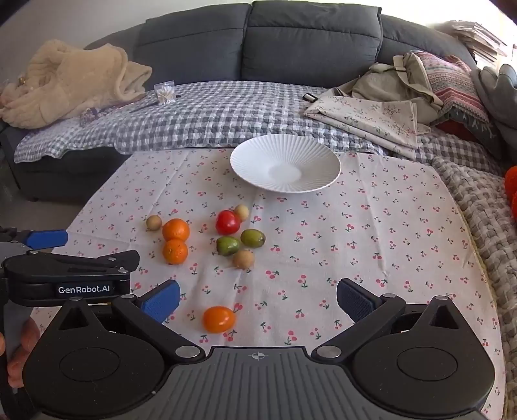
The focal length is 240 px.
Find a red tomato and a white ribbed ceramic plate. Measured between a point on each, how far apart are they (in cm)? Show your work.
Red tomato: at (226, 223), depth ≈ 35.2 cm
White ribbed ceramic plate: at (273, 162), depth ≈ 47.3 cm
Gap in the image plane ≈ 14.4 cm
Depth gap = 47.3 − 35.2 = 12.1 cm
Distance = √(gap in the image plane² + depth gap²) = √(14.4² + 12.1²) = 18.8 cm
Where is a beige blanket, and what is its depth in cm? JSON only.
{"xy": [110, 78], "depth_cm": 87.0}
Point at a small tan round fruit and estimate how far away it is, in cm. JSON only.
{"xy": [153, 222], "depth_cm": 38.9}
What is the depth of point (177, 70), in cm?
91.4
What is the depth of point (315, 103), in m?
0.539
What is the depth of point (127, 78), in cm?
87.5
